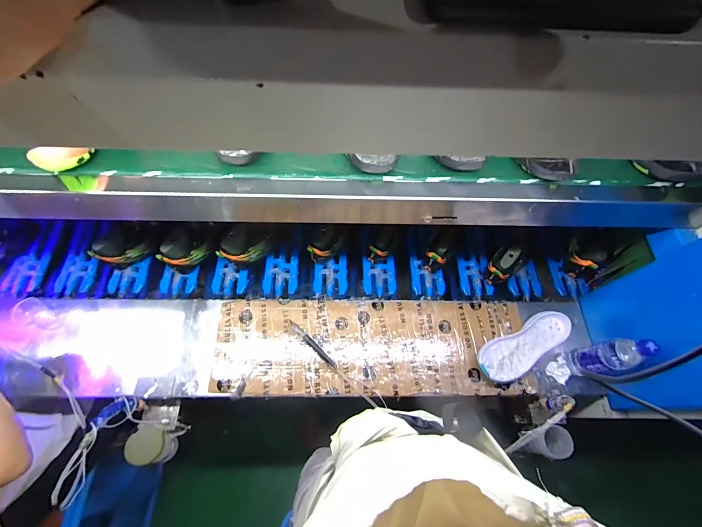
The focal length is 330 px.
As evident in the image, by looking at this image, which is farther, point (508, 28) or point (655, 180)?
point (655, 180)

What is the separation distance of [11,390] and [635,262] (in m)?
1.607

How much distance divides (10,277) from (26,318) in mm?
217

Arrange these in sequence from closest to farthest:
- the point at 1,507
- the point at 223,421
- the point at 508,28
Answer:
the point at 508,28, the point at 1,507, the point at 223,421

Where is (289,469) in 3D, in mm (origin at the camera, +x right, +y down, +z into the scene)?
(-281, 942, 1489)

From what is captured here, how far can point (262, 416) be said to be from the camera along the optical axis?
60.06 inches

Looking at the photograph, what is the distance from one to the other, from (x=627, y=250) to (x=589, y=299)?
0.208 meters

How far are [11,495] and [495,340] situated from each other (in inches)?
47.49

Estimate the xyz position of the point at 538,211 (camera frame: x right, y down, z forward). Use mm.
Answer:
(555, -152, 964)

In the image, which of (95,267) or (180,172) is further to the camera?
(95,267)

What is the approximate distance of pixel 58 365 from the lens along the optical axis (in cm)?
75.8

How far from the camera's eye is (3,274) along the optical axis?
3.106 ft

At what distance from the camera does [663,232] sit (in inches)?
27.39

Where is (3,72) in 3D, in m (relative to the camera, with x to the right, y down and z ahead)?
(-0.185, -0.102, 0.174)

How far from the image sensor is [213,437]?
143.2 centimetres

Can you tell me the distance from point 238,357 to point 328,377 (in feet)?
0.761

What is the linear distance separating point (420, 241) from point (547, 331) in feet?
1.403

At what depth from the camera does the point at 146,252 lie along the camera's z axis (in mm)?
946

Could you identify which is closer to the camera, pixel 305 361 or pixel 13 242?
pixel 305 361

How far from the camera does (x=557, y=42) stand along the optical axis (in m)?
0.191

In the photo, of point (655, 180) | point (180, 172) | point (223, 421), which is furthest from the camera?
point (223, 421)

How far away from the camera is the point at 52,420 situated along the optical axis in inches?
33.13

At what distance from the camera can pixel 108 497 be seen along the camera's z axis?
105.0cm
